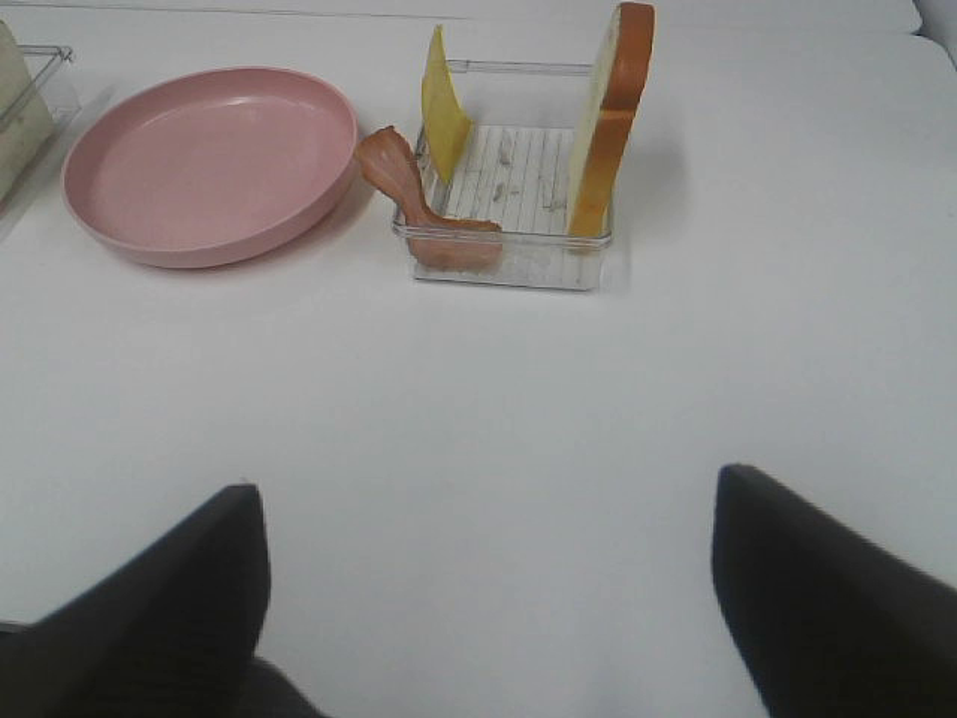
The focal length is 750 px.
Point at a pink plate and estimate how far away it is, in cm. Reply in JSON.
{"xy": [214, 165], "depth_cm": 55.5}
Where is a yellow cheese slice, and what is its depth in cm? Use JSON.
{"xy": [446, 123], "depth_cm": 53.9}
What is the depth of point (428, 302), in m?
0.469
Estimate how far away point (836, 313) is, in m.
0.451
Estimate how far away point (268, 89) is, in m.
0.595
